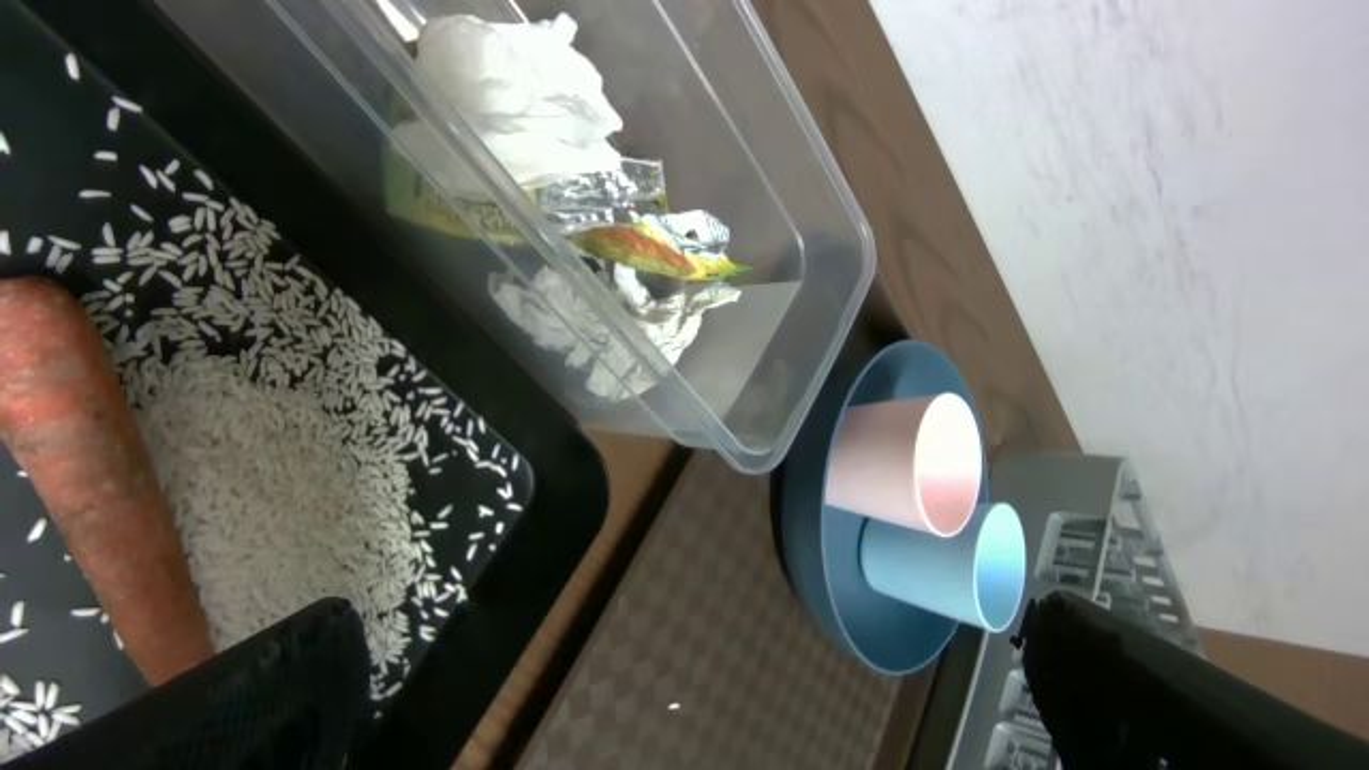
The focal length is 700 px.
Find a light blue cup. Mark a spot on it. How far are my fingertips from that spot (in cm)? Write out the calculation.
Where the fingertips would meet: at (682, 632), depth: about 9.5 cm
Light blue cup: at (957, 576), depth: about 39.7 cm
Forward = object depth - fingertip depth = 39.7 - 9.5 = 30.2 cm
Right of the fingertips: about 15.4 cm
Down from the fingertips: about 7.5 cm
Distance = sqrt(forward^2 + right^2 + down^2) = sqrt(30.2^2 + 15.4^2 + 7.5^2) = 34.7 cm
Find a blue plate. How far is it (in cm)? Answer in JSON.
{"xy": [895, 634], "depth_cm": 44.4}
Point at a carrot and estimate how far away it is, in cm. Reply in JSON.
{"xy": [69, 428], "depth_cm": 17.4}
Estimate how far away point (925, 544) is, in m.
0.415
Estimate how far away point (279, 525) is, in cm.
22.7
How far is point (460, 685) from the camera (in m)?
0.252
